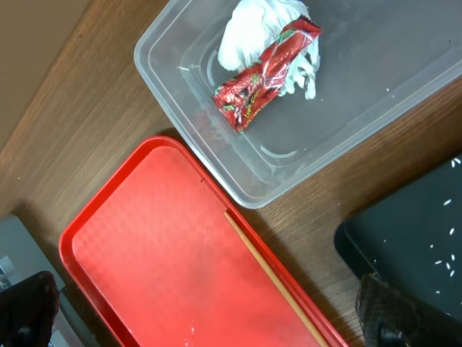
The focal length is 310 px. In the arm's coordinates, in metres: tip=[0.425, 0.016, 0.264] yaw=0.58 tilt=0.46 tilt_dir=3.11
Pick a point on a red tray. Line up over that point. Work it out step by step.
Red tray: at (178, 288)
Spot straight below the gripper: (290, 181)
Gap right in the image ≈ -0.157 m
Gap up in the image ≈ -0.183 m
Image right, in the arm's axes = (cos(yaw), sin(yaw)) = (cos(0.58), sin(0.58)) = (0.836, 0.548)
Image up, in the arm's axes = (-sin(yaw), cos(yaw)) = (-0.548, 0.836)
Move = gap right × image right + gap up × image up = -0.157 × (0.836, 0.548) + (-0.183) × (-0.548, 0.836) = (-0.031, -0.239) m
Target = tip + move = (0.425, 0.016) + (-0.031, -0.239) = (0.394, -0.223) m
Distance to move = √((-0.031)² + (-0.239)²) = 0.241 m
Lined up before moving (within 0.02 m)? 0.241 ≥ 0.02, so no
